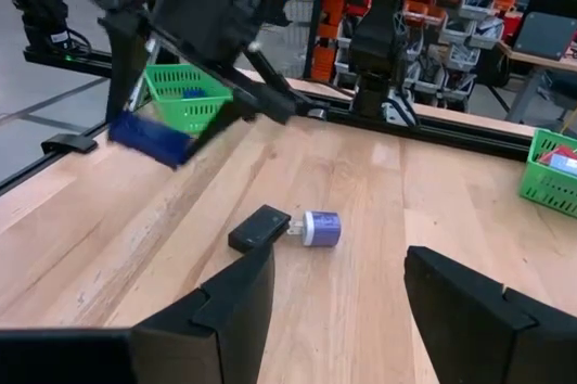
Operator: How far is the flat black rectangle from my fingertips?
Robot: 24.4 cm
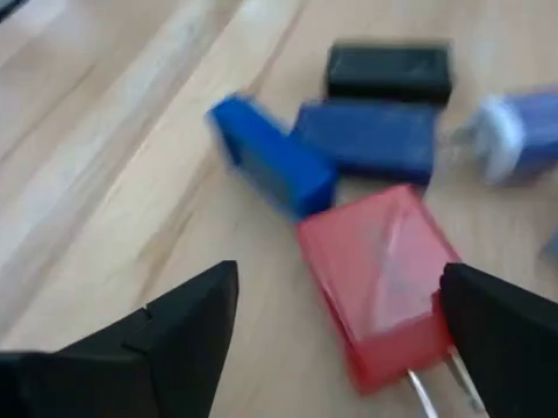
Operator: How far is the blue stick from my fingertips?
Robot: 5.3 cm
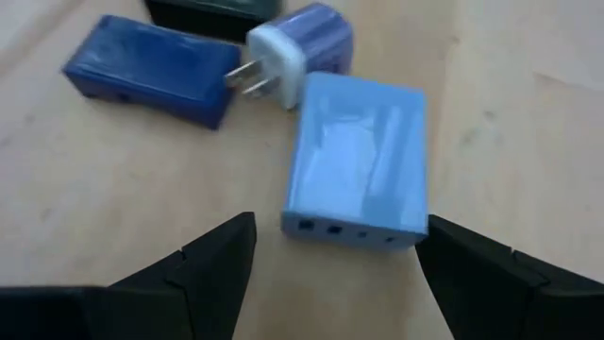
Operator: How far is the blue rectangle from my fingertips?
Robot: 9.2 cm
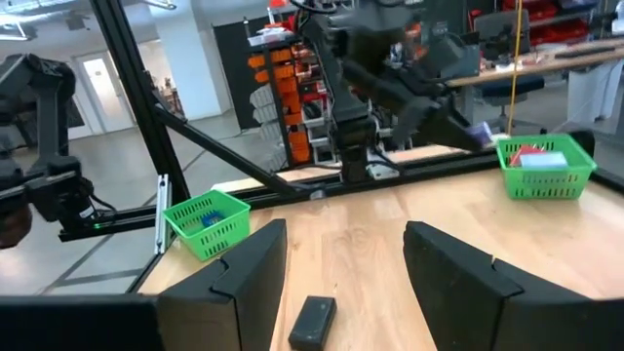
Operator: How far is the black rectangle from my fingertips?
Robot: 25.7 cm
